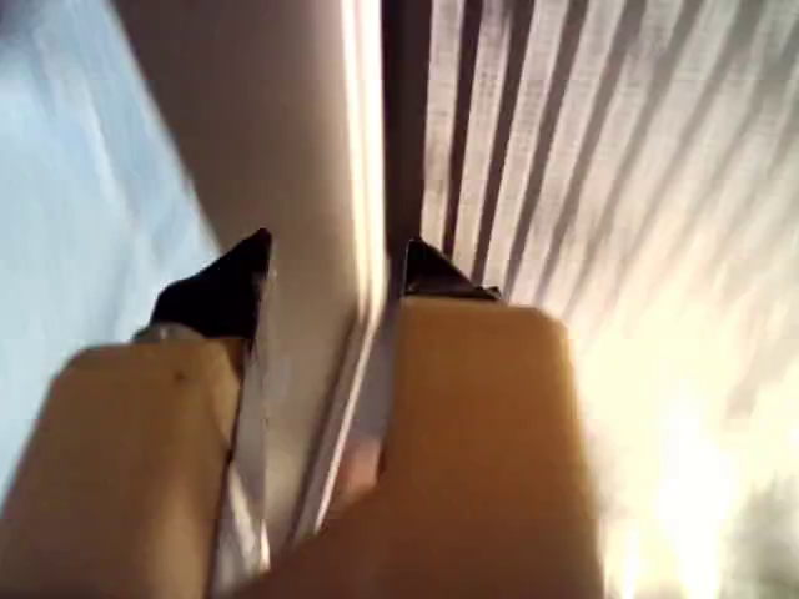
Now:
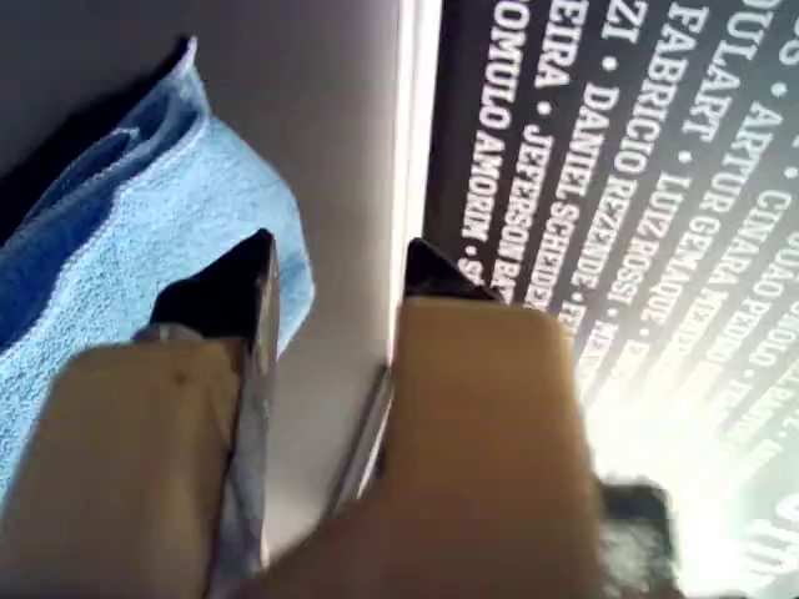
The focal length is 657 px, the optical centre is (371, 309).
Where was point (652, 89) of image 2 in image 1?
out of view
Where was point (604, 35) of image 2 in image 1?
out of view
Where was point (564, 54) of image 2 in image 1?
out of view
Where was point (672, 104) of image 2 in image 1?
[626, 6]
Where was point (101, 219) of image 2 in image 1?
out of view
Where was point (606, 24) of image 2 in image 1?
out of view
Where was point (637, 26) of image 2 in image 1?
out of view
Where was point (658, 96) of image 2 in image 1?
out of view
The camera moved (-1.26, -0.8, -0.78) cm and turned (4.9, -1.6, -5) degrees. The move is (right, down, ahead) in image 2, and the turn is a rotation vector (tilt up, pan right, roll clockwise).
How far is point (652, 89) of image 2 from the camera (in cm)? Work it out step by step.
Same point in image 1: out of view, so can't triangulate
Depth ≈ 54.3 cm
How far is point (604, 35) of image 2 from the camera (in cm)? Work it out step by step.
Same point in image 1: out of view, so can't triangulate
Depth ≈ 51.8 cm
